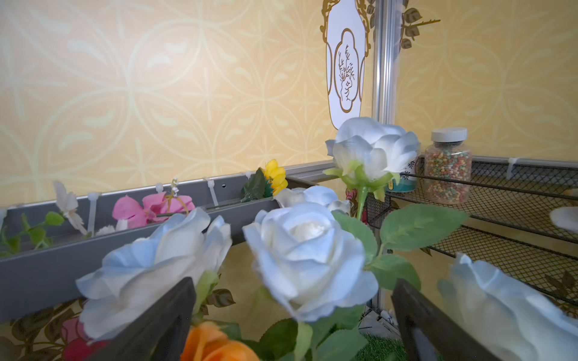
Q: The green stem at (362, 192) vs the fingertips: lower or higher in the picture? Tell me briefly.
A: In the picture, the green stem at (362, 192) appears higher than the fingertips.
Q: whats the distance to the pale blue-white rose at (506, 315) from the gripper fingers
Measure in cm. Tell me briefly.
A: Distance is 10.6cm.
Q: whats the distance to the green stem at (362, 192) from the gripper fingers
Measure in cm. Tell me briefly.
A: Distance is 11.7cm.
